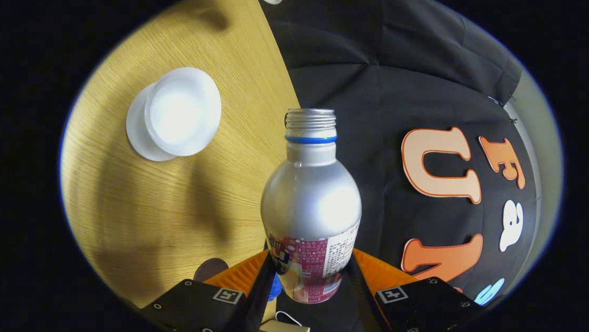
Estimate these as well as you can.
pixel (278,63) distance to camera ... 42 cm
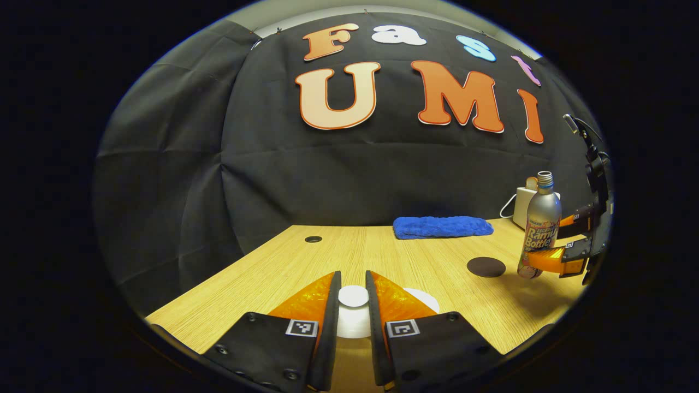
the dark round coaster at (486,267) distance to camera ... 27 cm
